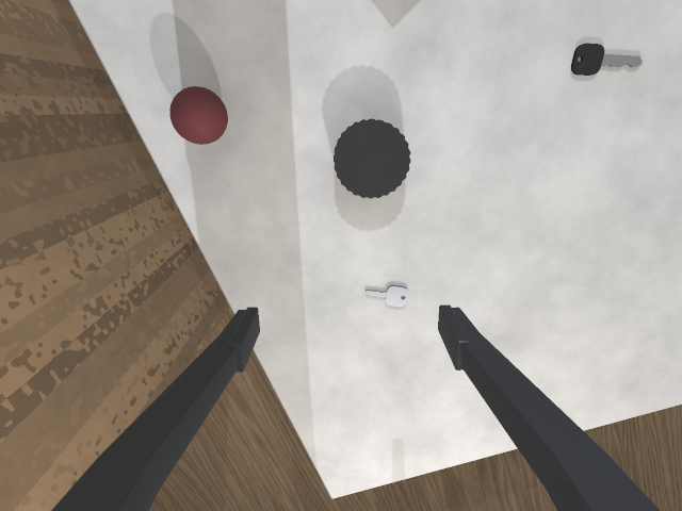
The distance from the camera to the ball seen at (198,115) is 26.8 cm.
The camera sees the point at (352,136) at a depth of 28.6 cm.
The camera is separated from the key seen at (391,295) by 35.5 cm.
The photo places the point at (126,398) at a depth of 66.6 cm.
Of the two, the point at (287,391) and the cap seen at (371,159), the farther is the point at (287,391).
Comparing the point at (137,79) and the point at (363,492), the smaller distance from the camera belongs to the point at (137,79).
